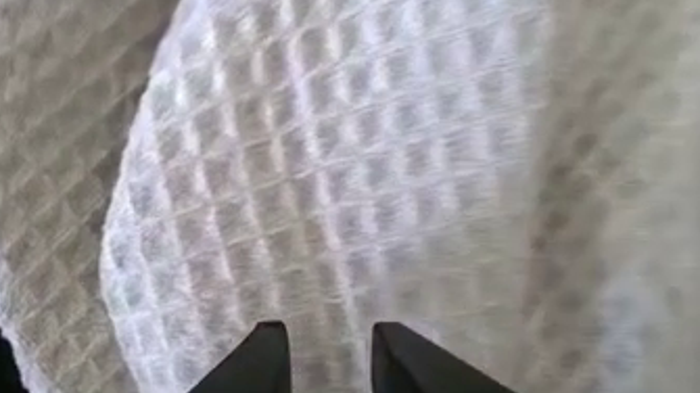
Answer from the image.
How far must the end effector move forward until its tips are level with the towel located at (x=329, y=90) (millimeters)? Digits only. 19
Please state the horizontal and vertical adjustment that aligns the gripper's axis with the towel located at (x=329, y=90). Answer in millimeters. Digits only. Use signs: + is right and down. (-1, -39)
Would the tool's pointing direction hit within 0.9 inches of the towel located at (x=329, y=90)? no
